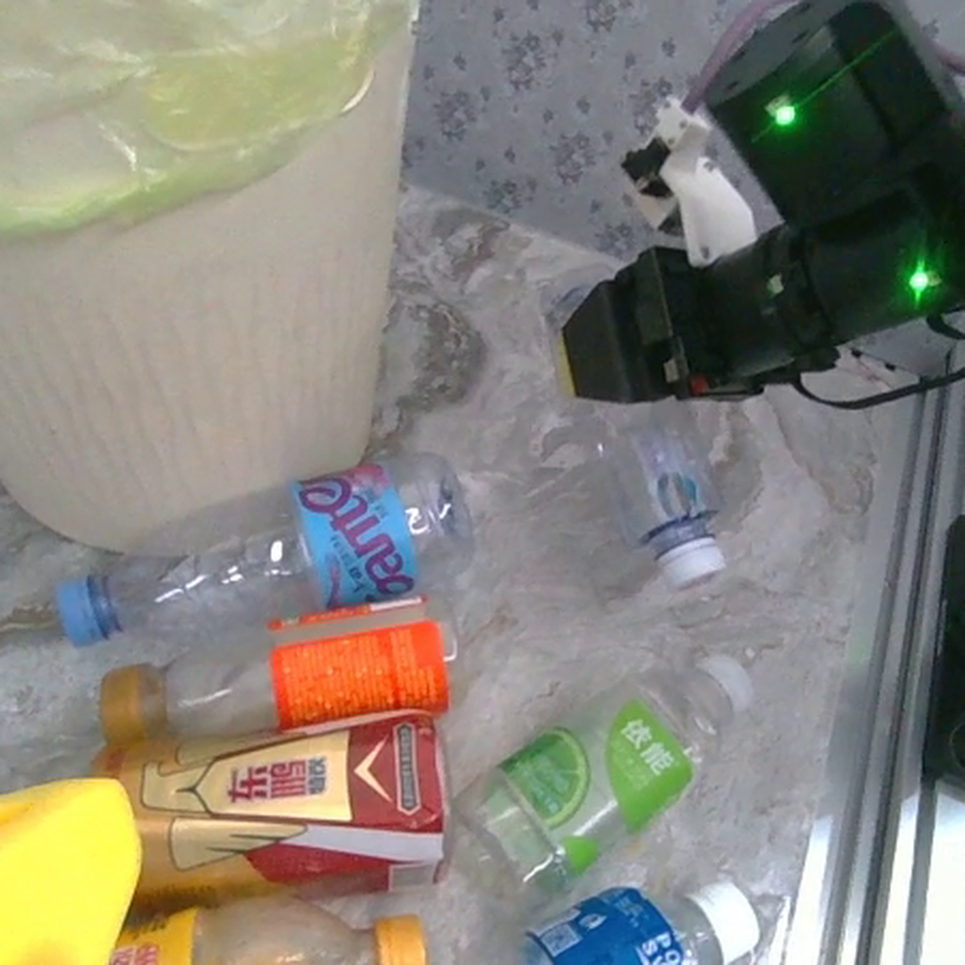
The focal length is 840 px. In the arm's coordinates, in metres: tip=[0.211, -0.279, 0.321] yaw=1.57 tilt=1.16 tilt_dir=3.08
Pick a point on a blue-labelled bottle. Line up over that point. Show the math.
Blue-labelled bottle: pixel (381, 532)
Going straight down, the gripper lands: below the image
Offset right in the image ≈ -0.051 m
Offset up in the image ≈ 0.226 m
Image right, in the arm's axes = (cos(yaw), sin(yaw)) = (cos(1.57), sin(1.57)) = (0.001, 1.000)
Image up, in the arm's axes = (-sin(yaw), cos(yaw)) = (-1.000, 0.001)
Move = offset right × image right + offset up × image up = -0.051 × (0.001, 1.000) + 0.226 × (-1.000, 0.001) = (-0.226, -0.051) m
New position = tip + move = (0.211, -0.279) + (-0.226, -0.051) = (-0.015, -0.330) m
Distance to move = √((-0.226)² + (-0.051)²) = 0.232 m
Lined up to begin with (within 0.02 m)? 0.232 ≥ 0.02, so no
